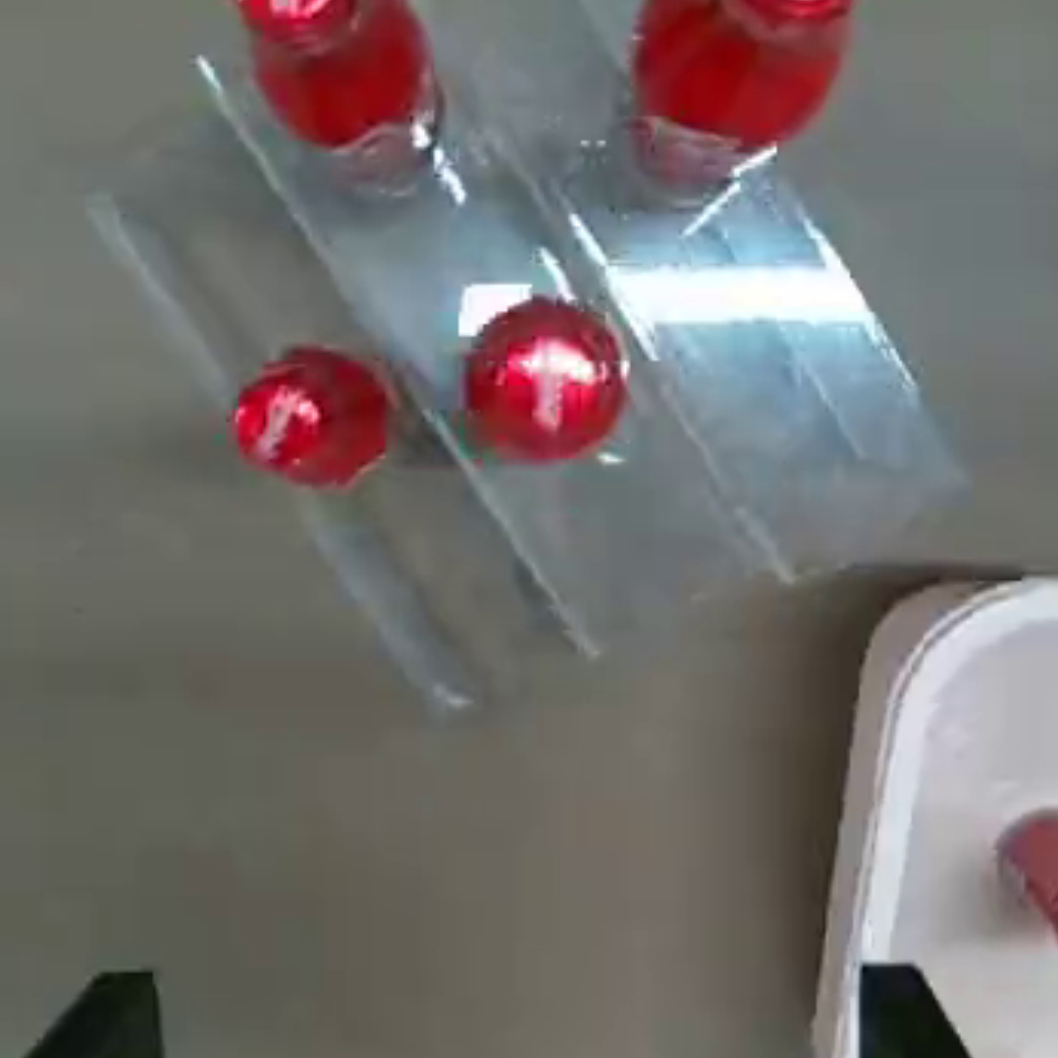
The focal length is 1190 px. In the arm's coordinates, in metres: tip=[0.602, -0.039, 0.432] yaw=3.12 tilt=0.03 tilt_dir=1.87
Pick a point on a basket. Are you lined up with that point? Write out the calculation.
Basket: pixel (879, 775)
Where the gripper would land: (560, 544)
Offset right in the picture ~ 0.124 m
Offset up in the picture ~ -0.073 m
Picture right, in the arm's axes = (cos(yaw), sin(yaw)) = (cos(3.12), sin(3.12)) = (-1.000, 0.022)
Picture up, in the arm's axes = (-sin(yaw), cos(yaw)) = (-0.022, -1.000)
Move = offset right * picture right + offset up * picture up = 0.124 * (-1.000, 0.022) + (-0.073) * (-0.022, -1.000) = (-0.122, 0.076) m
Goal = tip + move = (0.602, -0.039) + (-0.122, 0.076) = (0.480, 0.037) m
Length of the move = sqrt((-0.122)**2 + 0.076**2) = 0.144 m
Lined up (within 0.02 m)? 0.144 >= 0.02, so no
